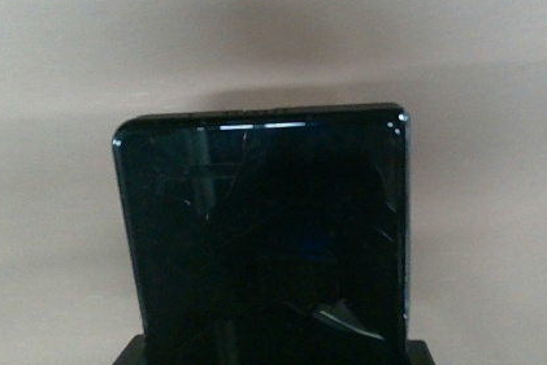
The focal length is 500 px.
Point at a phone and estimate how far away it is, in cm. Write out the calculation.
Pixel: (267, 214)
Edges: (138, 294), (406, 294)
Apparent size = 406 - 138 = 268 px
True size ≈ 7.0 cm
Distance from the camera = focal length · true size / apparent size = 500 · 7.0 / 268 = 13.1 cm
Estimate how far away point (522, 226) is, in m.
0.202
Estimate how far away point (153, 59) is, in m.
0.176
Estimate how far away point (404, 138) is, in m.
0.118
